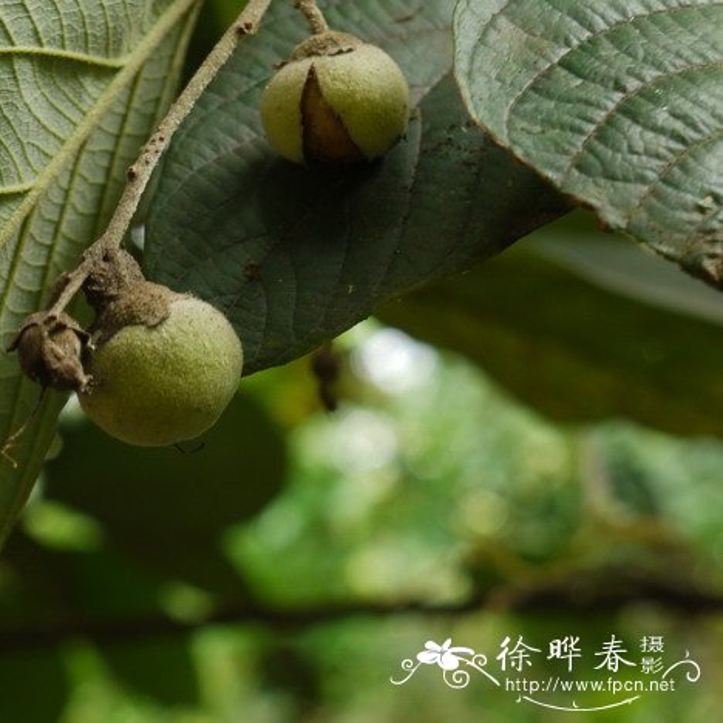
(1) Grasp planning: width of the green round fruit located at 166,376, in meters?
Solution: 0.013 meters
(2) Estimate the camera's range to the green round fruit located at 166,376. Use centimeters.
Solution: 14.4 centimeters
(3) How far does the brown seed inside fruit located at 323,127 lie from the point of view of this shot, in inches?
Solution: 6.2 inches
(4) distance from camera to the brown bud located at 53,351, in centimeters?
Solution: 14.0 centimeters
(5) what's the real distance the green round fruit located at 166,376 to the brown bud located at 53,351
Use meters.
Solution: 0.010 meters
